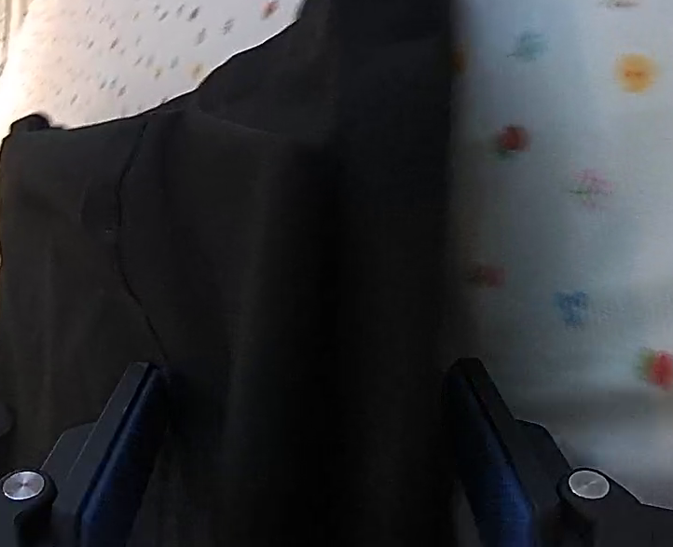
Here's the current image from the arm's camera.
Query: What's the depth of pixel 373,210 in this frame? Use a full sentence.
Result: Looking through the camera, pixel 373,210 is about 115 millimetres away.
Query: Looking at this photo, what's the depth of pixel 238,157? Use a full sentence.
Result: The distance between the lens and pixel 238,157 is 138 millimetres.
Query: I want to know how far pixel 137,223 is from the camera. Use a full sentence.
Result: Seen from the camera, pixel 137,223 lies at a depth of 154 millimetres.
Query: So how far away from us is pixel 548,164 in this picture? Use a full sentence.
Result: The camera sees pixel 548,164 at a depth of 99 millimetres.
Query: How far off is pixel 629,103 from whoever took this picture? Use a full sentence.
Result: Relative to the camera, pixel 629,103 sits at a depth of 86 millimetres.
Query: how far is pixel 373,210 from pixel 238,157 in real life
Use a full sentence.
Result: Pixel 373,210 lies at a distance from pixel 238,157 of about 42 millimetres.
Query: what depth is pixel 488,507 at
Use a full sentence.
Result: Along the camera's viewing axis, pixel 488,507 is 88 millimetres out.
